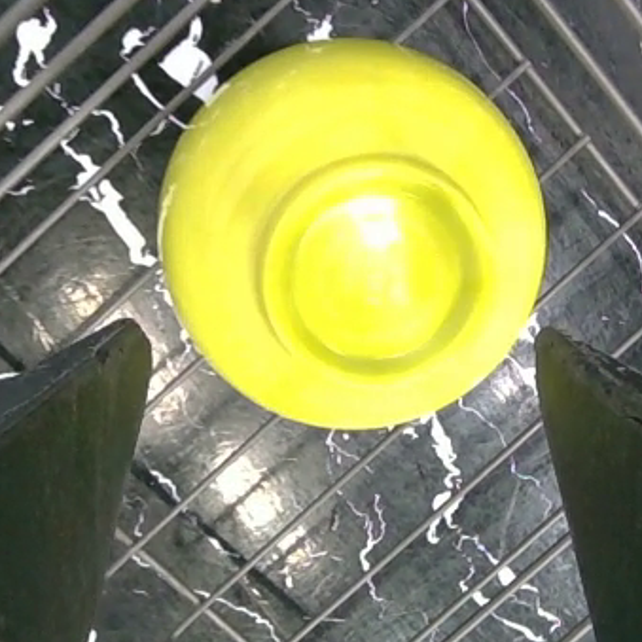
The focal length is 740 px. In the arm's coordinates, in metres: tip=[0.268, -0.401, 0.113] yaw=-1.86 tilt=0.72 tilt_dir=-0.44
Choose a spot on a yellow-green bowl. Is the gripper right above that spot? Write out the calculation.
Yellow-green bowl: pixel (355, 218)
Where the gripper would land: (335, 316)
Offset right in the picture ≈ 0.004 m
Offset up in the picture ≈ 0.023 m
Picture right, in the arm's axes = (cos(yaw), sin(yaw)) = (cos(-1.86), sin(-1.86)) = (-0.285, -0.958)
Picture up, in the arm's axes = (-sin(yaw), cos(yaw)) = (0.958, -0.285)
Move = offset right × picture right + offset up × picture up = 0.004 × (-0.285, -0.958) + 0.023 × (0.958, -0.285) = (0.021, -0.010) m
New position = tip + move = (0.268, -0.401) + (0.021, -0.010) = (0.289, -0.411) m
Length of the move = √(0.021² + (-0.010)²) = 0.023 m
Lined up (within 0.02 m)? 0.023 ≥ 0.02, so no
